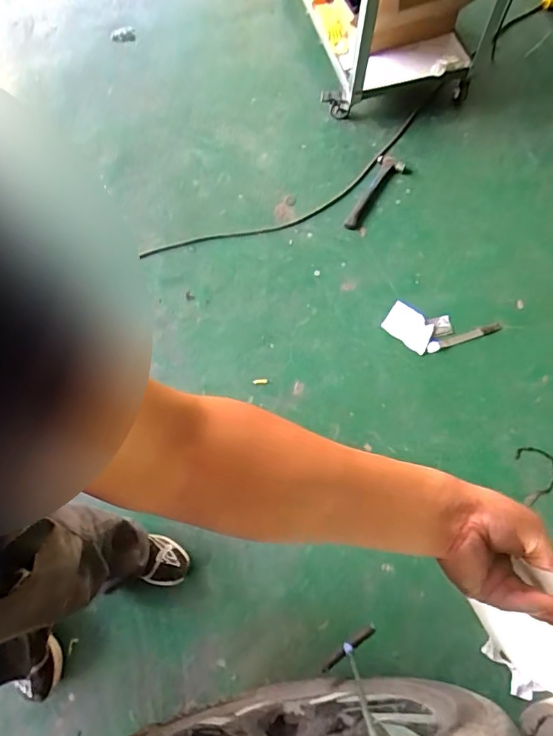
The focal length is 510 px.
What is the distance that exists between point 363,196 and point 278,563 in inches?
47.85

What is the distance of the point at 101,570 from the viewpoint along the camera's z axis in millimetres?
906

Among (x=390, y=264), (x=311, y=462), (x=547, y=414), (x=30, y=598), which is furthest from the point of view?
(x=390, y=264)

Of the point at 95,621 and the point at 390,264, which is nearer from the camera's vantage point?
the point at 95,621

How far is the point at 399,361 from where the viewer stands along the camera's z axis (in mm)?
1502

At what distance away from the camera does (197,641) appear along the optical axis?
1.252 metres

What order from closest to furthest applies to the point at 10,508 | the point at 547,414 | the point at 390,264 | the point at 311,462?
1. the point at 10,508
2. the point at 311,462
3. the point at 547,414
4. the point at 390,264

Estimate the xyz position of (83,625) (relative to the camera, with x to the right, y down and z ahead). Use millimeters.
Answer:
(-485, 651, 1281)

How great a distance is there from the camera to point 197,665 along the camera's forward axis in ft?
4.047

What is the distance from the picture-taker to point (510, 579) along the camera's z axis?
1.456 feet

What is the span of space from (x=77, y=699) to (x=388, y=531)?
3.899ft

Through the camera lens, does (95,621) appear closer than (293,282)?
Yes

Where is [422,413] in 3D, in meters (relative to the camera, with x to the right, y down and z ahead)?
(0.414, 0.131, 1.445)

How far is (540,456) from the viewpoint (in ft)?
4.520

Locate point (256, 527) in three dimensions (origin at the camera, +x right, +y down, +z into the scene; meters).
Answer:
(-0.015, 0.118, 0.378)

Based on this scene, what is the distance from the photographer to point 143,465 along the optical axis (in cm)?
34.6

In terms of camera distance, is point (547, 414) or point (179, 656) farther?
point (547, 414)

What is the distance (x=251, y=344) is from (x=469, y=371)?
660 millimetres

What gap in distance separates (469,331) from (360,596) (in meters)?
0.815

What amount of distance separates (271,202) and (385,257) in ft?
1.483

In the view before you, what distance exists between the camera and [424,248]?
1.647m

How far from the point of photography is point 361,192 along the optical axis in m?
1.754

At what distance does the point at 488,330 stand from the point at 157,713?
134.4 centimetres
